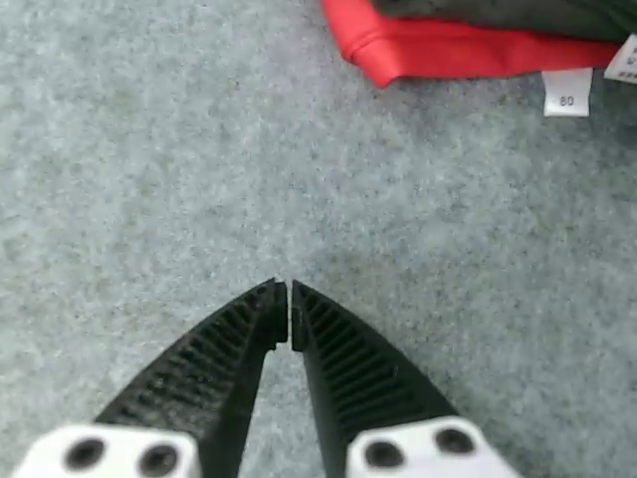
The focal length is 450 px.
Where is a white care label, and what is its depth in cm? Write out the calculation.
Position in the image: (567, 91)
Opposite edges: (567, 70), (567, 116)
Span in the image = 116 − 70 = 46 px
Actual span ≈ 1.4 cm
Depth = focal length × actual span ÷ span in the image = 450 × 1.4 ÷ 46 = 13.7 cm
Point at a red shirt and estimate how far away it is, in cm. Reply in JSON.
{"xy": [449, 45], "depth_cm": 12.8}
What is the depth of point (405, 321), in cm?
13.4
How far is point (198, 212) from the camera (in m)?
0.145
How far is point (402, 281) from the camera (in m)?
0.135
